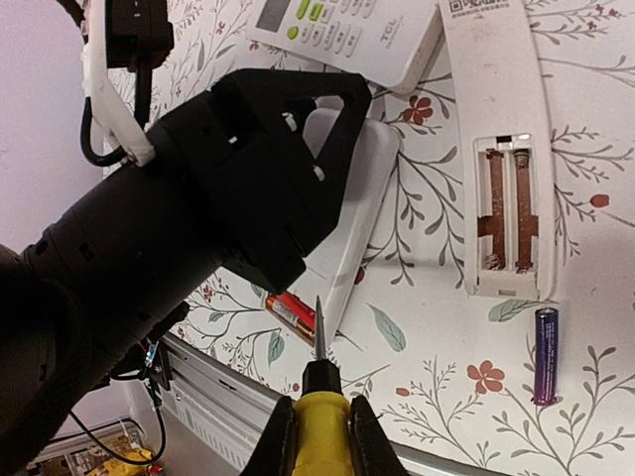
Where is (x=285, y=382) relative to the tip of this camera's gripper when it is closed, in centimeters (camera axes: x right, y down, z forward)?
(-2.6, 5.6, 14.1)

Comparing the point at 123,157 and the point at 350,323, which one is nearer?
the point at 123,157

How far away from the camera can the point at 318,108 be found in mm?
177

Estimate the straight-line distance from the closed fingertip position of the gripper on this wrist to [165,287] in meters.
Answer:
0.06

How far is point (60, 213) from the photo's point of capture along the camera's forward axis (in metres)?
0.51

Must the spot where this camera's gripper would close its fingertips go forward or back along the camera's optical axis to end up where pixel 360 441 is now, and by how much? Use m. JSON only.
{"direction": "back", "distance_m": 0.028}

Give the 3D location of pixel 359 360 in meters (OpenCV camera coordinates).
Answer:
(0.024, 0.072, 0.187)

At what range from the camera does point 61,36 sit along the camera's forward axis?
46.7 centimetres

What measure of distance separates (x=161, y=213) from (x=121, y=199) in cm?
1.5

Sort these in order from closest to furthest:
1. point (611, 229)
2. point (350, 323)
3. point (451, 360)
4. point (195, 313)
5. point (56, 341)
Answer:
1. point (56, 341)
2. point (611, 229)
3. point (451, 360)
4. point (350, 323)
5. point (195, 313)

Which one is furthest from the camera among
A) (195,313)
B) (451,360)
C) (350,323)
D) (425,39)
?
(195,313)

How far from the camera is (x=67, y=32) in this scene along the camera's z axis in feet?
1.56

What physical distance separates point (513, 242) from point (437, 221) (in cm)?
4.0

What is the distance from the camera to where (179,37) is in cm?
30.6

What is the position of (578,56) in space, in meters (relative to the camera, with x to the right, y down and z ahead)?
(0.107, -0.074, 0.097)

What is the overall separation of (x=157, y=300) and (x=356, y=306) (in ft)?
0.37

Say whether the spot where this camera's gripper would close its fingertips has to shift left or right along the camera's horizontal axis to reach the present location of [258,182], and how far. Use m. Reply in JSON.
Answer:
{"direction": "left", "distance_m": 0.018}

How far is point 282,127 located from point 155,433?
2.109 feet

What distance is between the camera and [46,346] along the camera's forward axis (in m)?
0.06

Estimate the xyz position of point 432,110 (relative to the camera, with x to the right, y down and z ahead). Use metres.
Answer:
(0.053, -0.059, 0.146)

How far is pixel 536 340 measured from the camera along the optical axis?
0.385 ft

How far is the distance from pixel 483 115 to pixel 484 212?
37 millimetres

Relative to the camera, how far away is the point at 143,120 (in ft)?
0.36

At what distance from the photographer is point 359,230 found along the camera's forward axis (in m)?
0.17

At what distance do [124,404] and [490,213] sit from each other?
789 mm

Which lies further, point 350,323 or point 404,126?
point 350,323

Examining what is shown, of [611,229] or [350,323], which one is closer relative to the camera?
[611,229]
